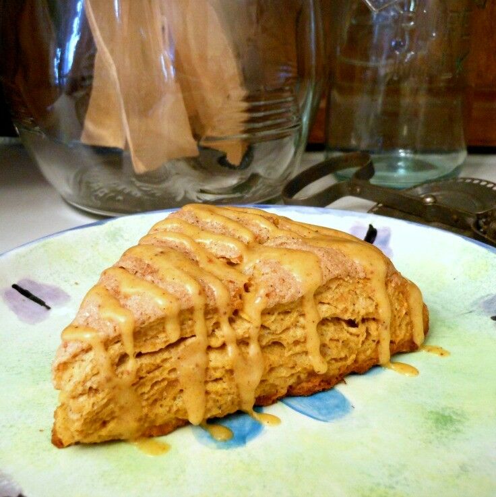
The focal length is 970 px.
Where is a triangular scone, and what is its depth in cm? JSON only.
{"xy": [227, 324], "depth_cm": 28.0}
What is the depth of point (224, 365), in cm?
28.0
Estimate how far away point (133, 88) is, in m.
0.389
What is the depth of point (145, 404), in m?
0.273
